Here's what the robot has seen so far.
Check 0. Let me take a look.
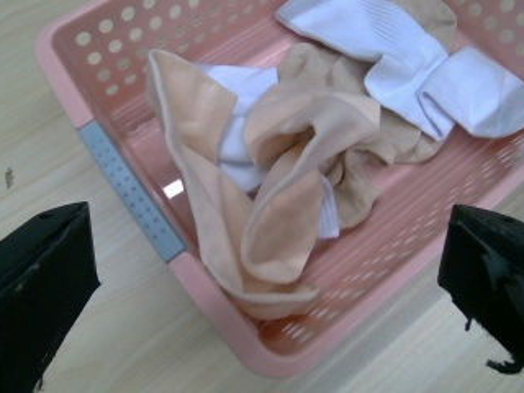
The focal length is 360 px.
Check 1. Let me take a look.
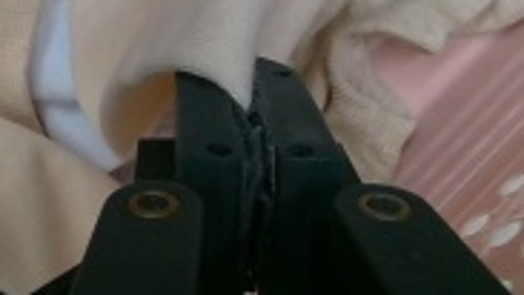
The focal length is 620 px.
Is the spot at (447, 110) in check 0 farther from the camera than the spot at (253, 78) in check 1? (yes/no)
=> yes
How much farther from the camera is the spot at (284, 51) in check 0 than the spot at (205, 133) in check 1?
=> 19.2 cm
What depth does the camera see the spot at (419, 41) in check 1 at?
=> 17.9 cm
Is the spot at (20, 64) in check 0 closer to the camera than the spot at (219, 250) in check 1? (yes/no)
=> no
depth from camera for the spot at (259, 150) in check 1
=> 9.2 cm
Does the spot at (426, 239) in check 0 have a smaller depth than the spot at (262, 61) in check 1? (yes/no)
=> no
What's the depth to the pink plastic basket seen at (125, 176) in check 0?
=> 15.8 cm
